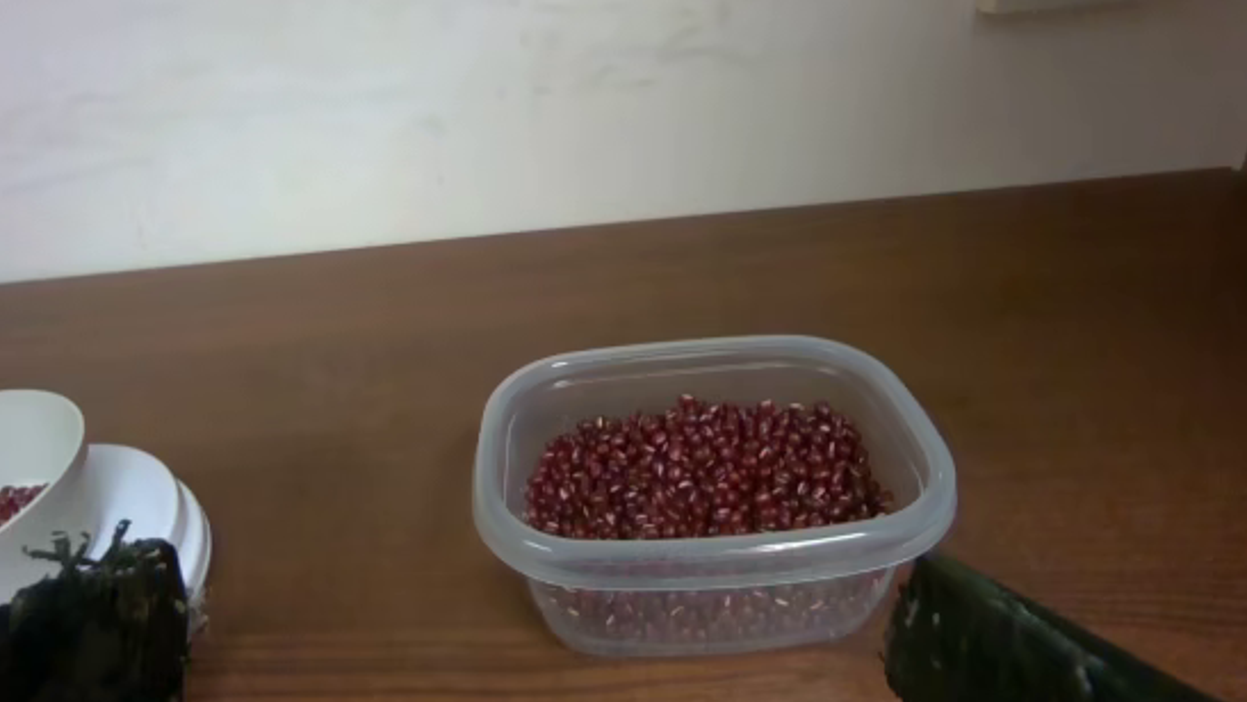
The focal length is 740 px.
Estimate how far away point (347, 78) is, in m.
0.566
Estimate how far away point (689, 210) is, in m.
0.622
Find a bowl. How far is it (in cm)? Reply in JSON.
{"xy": [780, 589], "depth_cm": 23.6}
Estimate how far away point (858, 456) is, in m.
0.285
